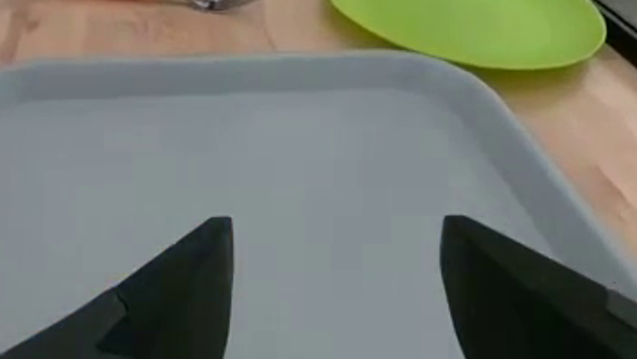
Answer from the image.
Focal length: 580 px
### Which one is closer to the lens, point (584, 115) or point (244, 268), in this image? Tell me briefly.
Point (244, 268), I think.

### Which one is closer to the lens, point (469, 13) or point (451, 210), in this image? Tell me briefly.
Point (451, 210), I think.

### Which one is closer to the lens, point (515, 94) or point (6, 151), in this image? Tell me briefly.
Point (6, 151), I think.

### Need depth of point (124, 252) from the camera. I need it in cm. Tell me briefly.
About 28.4 cm.

